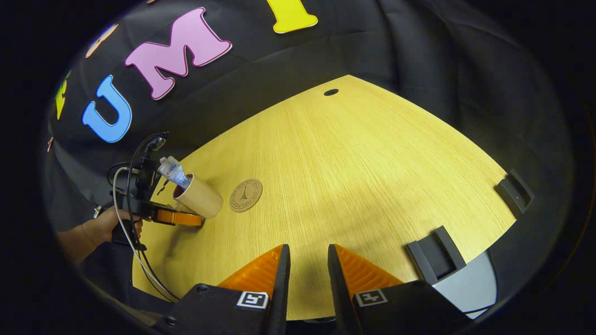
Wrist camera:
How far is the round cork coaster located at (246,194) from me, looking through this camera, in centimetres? approx. 37.7 centimetres
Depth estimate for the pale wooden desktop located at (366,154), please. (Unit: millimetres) approx. 316 millimetres
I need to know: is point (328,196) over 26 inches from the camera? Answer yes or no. no
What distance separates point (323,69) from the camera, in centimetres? approx. 60.6 centimetres
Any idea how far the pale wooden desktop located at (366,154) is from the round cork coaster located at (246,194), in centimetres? approx. 26.7 centimetres
